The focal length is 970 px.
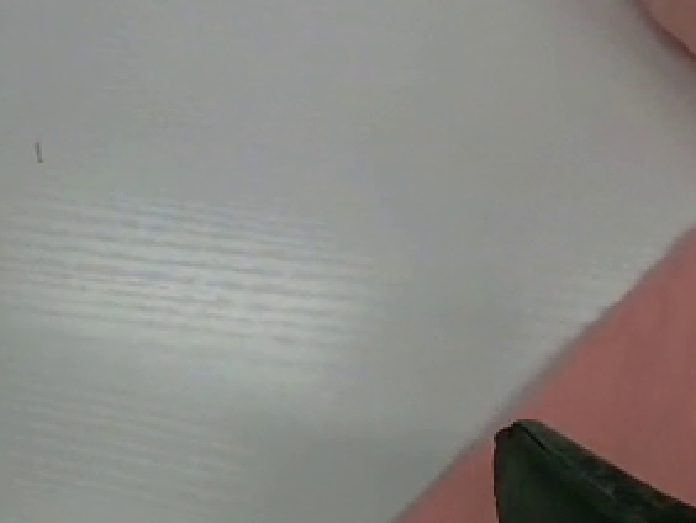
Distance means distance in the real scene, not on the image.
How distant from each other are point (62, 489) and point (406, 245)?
14.2cm

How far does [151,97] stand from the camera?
0.328m

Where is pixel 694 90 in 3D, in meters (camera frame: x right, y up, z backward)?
(0.110, 0.054, -0.324)

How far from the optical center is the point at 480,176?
32.3 cm

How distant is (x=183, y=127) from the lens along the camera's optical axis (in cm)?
32.7

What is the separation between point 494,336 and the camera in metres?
0.318

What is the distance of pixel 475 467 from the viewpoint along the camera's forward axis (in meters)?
0.313

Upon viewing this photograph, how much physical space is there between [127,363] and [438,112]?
0.133 meters

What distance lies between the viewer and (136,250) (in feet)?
1.060

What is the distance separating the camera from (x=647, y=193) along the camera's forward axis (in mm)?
321

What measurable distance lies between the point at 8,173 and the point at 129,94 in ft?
0.163

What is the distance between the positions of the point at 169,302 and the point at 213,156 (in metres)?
0.051

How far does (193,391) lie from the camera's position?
31.8 centimetres

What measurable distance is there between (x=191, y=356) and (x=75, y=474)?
0.057 meters

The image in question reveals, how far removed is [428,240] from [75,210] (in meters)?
0.119

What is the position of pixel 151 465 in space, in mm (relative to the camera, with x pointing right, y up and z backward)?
(-66, -68, -316)

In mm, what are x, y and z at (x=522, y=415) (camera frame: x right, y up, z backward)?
(56, -50, -315)

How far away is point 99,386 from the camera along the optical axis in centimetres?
31.9
